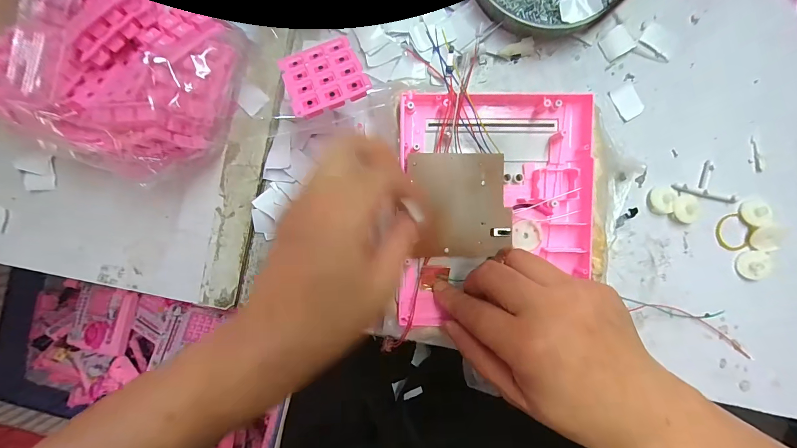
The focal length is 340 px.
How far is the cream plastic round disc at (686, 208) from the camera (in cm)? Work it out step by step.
Endpoints: (686, 193), (686, 224)
Physical span: about 2.4 cm
Span in the image = 224 - 193 = 31 px
Distance = focal length * physical span / span in the image = 340 * 2.4 / 31 = 26.3 cm
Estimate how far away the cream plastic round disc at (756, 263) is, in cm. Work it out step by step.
Endpoints: (734, 265), (773, 265)
Physical span: about 3.2 cm
Span in the image = 773 - 734 = 39 px
Distance = focal length * physical span / span in the image = 340 * 3.2 / 39 = 27.9 cm
